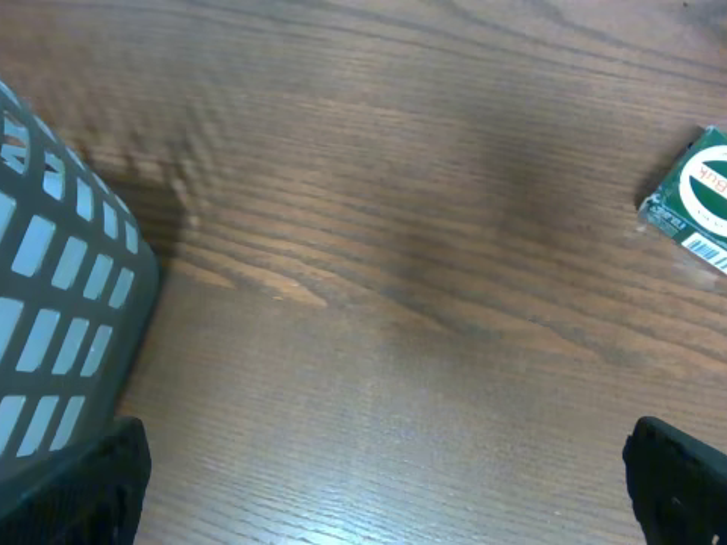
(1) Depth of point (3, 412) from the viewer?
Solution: 20 cm.
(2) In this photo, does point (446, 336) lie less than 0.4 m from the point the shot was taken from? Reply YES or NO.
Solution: YES.
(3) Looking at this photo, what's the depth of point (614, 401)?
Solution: 27 cm.
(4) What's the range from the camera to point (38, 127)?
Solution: 20 cm.
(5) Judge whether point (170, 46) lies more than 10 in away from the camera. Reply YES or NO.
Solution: YES.
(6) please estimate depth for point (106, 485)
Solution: 9 cm.
